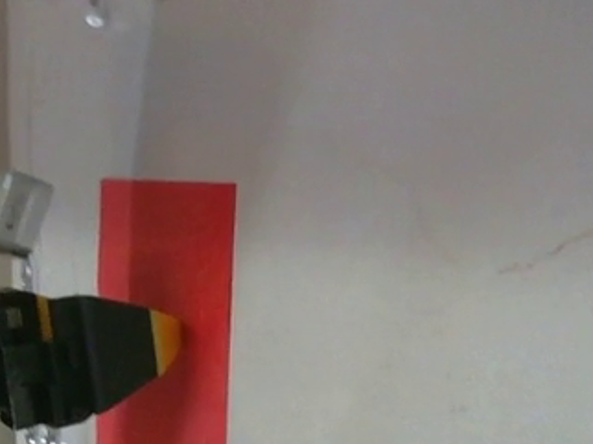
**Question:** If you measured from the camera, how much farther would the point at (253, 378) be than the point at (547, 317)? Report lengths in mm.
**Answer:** Around 140 mm

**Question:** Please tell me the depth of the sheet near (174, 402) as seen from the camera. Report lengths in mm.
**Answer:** Around 424 mm

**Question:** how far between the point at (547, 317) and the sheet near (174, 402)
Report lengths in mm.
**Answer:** Around 272 mm

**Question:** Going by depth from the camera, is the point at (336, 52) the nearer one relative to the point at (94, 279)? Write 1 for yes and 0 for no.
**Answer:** 1

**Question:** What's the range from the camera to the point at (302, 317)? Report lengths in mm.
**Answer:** Around 314 mm

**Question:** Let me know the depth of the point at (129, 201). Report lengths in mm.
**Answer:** Around 481 mm

